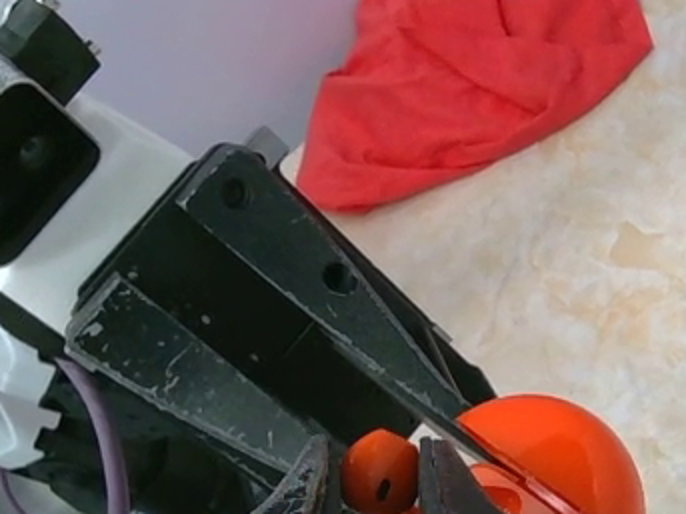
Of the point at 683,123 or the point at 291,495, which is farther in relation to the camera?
the point at 683,123

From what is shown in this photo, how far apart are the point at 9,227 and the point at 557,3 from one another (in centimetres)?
44.8

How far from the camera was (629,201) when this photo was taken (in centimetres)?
46.8

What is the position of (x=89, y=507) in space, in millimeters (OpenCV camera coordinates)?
(-157, 155, 484)

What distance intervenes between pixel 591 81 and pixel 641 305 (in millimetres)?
175

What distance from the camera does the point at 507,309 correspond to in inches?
18.96

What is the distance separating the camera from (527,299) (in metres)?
0.476

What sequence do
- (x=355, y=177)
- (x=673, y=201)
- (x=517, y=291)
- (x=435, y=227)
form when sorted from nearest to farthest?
(x=673, y=201) → (x=517, y=291) → (x=435, y=227) → (x=355, y=177)

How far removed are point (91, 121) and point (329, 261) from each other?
0.070 m

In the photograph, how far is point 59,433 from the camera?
16.75 inches

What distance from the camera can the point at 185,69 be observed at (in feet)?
2.358

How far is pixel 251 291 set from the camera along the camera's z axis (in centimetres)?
21.1

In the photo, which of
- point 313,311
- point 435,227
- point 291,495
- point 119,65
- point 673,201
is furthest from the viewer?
point 119,65

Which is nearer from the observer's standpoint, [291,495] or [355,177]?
[291,495]

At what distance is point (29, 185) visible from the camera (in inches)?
7.66

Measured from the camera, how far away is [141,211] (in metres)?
0.213

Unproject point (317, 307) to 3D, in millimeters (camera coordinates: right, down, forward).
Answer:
(-6, 12, 192)

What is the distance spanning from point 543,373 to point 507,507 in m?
0.308

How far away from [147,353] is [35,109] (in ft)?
0.196

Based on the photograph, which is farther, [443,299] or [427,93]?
[427,93]

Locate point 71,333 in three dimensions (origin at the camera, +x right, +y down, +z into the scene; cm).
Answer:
(-6.4, 1.8, 19.1)

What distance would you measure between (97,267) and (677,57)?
42.5cm

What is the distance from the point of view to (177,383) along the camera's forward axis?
191 millimetres
